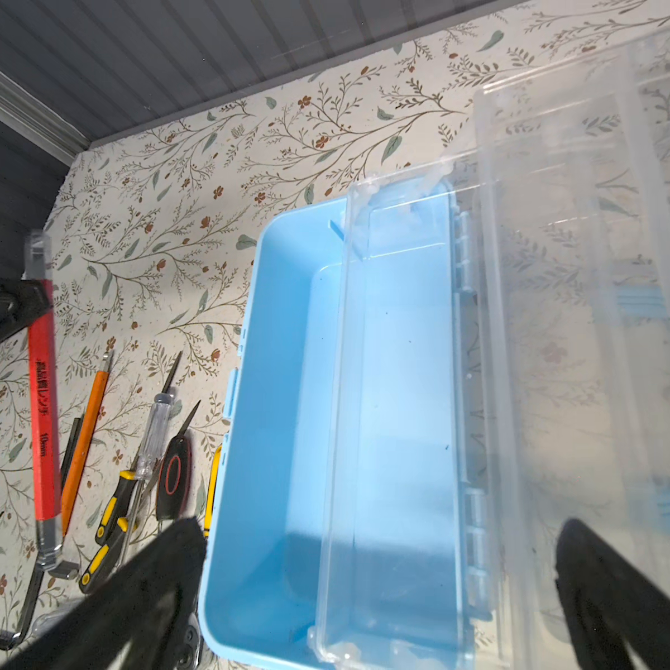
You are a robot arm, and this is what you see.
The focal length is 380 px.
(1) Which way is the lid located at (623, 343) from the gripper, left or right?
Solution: right
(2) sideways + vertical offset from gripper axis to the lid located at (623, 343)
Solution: right: 6.2in; down: 1.1in
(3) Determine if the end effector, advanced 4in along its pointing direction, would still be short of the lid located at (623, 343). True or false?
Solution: true
